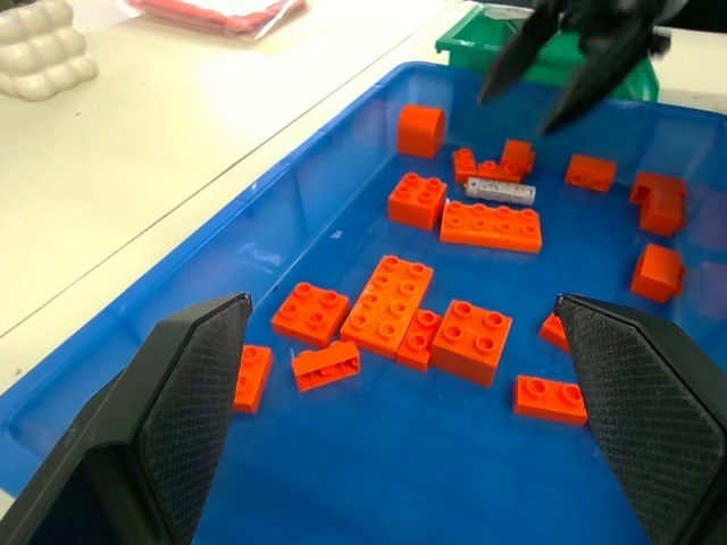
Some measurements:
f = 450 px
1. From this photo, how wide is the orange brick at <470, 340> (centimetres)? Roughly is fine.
Something like 3 cm.
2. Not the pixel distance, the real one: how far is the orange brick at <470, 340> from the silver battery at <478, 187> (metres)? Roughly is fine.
My estimate is 0.13 m.
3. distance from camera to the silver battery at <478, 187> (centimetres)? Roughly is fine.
I'd say 30 cm.
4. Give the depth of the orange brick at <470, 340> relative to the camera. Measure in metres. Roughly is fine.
Roughly 0.20 m from the viewpoint.
